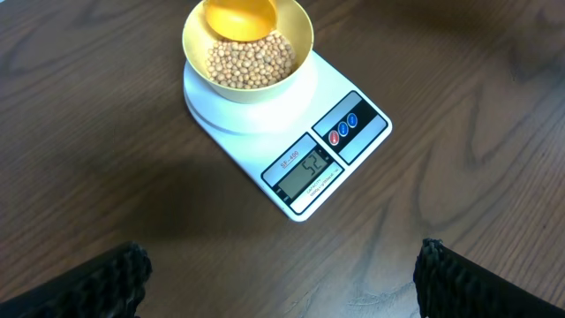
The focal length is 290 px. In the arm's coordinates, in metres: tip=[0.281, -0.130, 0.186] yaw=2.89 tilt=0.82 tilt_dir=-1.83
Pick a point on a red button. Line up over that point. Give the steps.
Red button: at (334, 136)
Going straight down, the gripper lands at: (281, 266)
Offset right in the picture ≈ 0.053 m
Offset up in the picture ≈ 0.126 m
Picture right, in the arm's axes = (cos(yaw), sin(yaw)) = (cos(2.89), sin(2.89)) = (-0.969, 0.249)
Picture up, in the arm's axes = (-sin(yaw), cos(yaw)) = (-0.249, -0.969)
Move = offset right × picture right + offset up × picture up = 0.053 × (-0.969, 0.249) + 0.126 × (-0.249, -0.969) = (-0.083, -0.109) m
Goal = tip + move = (0.281, -0.130) + (-0.083, -0.109) = (0.198, -0.239) m
Length of the move = √((-0.083)² + (-0.109)²) = 0.137 m
Lined up to begin with (within 0.02 m)? 0.137 ≥ 0.02, so no
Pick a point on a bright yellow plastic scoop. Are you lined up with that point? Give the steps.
Bright yellow plastic scoop: at (242, 18)
Going straight down, the gripper lands at: (281, 266)
Offset right in the picture ≈ -0.040 m
Offset up in the picture ≈ 0.225 m
Picture right, in the arm's axes = (cos(yaw), sin(yaw)) = (cos(2.89), sin(2.89)) = (-0.969, 0.249)
Picture up, in the arm's axes = (-sin(yaw), cos(yaw)) = (-0.249, -0.969)
Move = offset right × picture right + offset up × picture up = -0.040 × (-0.969, 0.249) + 0.225 × (-0.249, -0.969) = (-0.017, -0.228) m
Goal = tip + move = (0.281, -0.130) + (-0.017, -0.228) = (0.264, -0.358) m
Length of the move = √((-0.017)² + (-0.228)²) = 0.229 m
Lined up (within 0.02 m)? 0.229 ≥ 0.02, so no
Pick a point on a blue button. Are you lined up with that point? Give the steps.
Blue button: at (351, 118)
Going straight down, the gripper lands at: (281, 266)
Offset right in the picture ≈ 0.073 m
Offset up in the picture ≈ 0.147 m
Picture right, in the arm's axes = (cos(yaw), sin(yaw)) = (cos(2.89), sin(2.89)) = (-0.969, 0.249)
Picture up, in the arm's axes = (-sin(yaw), cos(yaw)) = (-0.249, -0.969)
Move = offset right × picture right + offset up × picture up = 0.073 × (-0.969, 0.249) + 0.147 × (-0.249, -0.969) = (-0.107, -0.124) m
Goal = tip + move = (0.281, -0.130) + (-0.107, -0.124) = (0.174, -0.254) m
Length of the move = √((-0.107)² + (-0.124)²) = 0.164 m
Lined up (within 0.02 m)? 0.164 ≥ 0.02, so no
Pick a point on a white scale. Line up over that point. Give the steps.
White scale: at (298, 138)
Going straight down, the gripper lands at: (281, 266)
Offset right in the picture ≈ 0.016 m
Offset up in the picture ≈ 0.123 m
Picture right, in the arm's axes = (cos(yaw), sin(yaw)) = (cos(2.89), sin(2.89)) = (-0.969, 0.249)
Picture up, in the arm's axes = (-sin(yaw), cos(yaw)) = (-0.249, -0.969)
Move = offset right × picture right + offset up × picture up = 0.016 × (-0.969, 0.249) + 0.123 × (-0.249, -0.969) = (-0.046, -0.115) m
Goal = tip + move = (0.281, -0.130) + (-0.046, -0.115) = (0.235, -0.245) m
Length of the move = √((-0.046)² + (-0.115)²) = 0.124 m
Lined up to begin with (within 0.02 m)? 0.124 ≥ 0.02, so no
